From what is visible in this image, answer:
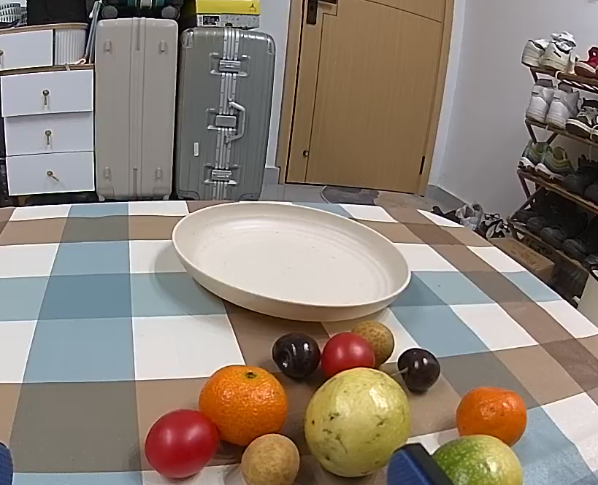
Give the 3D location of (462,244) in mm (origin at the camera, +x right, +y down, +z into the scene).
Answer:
(237, -4, 619)

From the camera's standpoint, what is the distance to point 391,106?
2.968m

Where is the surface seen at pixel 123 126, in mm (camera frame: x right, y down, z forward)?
(-710, -509, 1746)

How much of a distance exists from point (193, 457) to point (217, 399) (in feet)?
0.111

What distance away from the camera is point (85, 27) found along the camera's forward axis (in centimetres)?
156.1

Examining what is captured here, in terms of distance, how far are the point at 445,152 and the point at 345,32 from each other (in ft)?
3.964

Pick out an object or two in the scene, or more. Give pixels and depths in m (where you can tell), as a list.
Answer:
- empty plate (385,287)
- pale guava (356,422): 0.200 m
- worktop (64,308): 0.315 m

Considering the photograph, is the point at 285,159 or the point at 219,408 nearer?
the point at 219,408

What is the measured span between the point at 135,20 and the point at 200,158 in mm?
684

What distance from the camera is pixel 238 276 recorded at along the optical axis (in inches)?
15.96

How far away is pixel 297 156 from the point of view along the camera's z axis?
9.367 feet

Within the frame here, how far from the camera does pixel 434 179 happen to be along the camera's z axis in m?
3.412

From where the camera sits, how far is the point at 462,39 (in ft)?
9.662

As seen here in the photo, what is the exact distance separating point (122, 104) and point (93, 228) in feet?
4.745

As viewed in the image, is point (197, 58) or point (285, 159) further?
point (285, 159)

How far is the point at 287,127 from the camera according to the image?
9.070 ft

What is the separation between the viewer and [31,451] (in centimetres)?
18.7
